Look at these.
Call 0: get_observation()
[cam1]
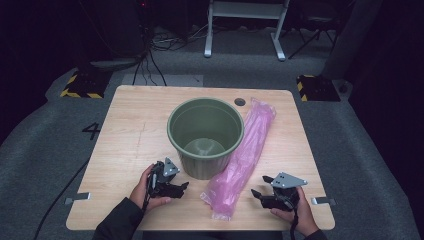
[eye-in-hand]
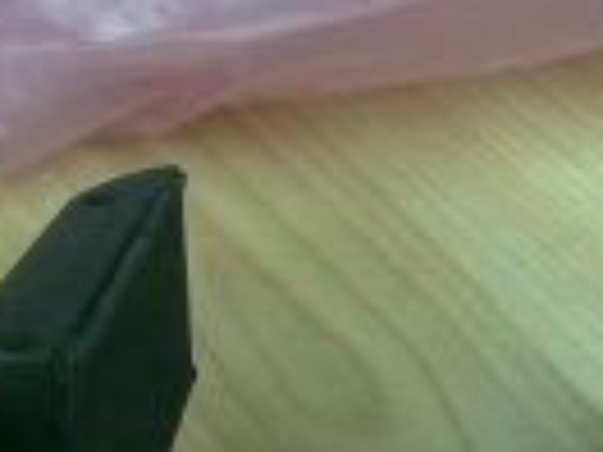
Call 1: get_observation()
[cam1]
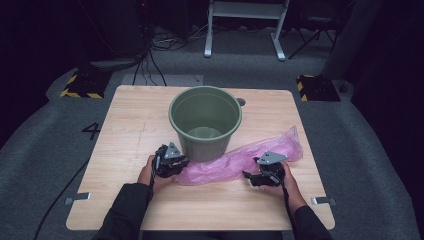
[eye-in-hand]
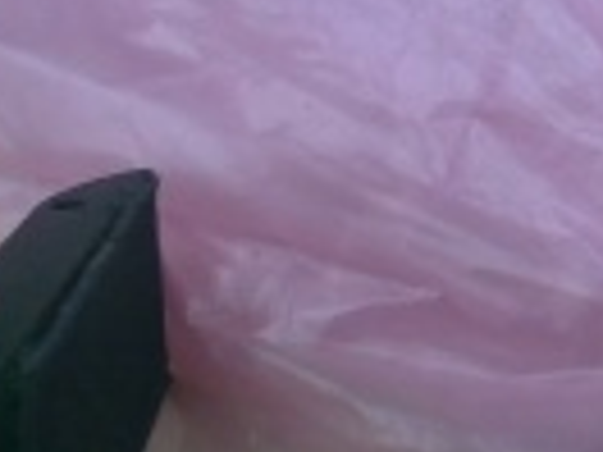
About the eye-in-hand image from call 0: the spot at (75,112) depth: 0.134 m
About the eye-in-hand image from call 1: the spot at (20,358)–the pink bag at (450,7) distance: 0.072 m
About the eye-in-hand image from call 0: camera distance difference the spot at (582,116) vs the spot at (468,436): 0.023 m
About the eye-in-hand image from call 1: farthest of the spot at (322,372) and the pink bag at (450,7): the pink bag at (450,7)
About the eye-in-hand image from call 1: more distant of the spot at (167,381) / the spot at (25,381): the spot at (167,381)
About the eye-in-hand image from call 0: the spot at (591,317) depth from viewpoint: 0.125 m
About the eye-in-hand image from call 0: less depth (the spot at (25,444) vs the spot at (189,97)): the spot at (25,444)
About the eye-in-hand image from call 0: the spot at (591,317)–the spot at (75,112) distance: 0.072 m
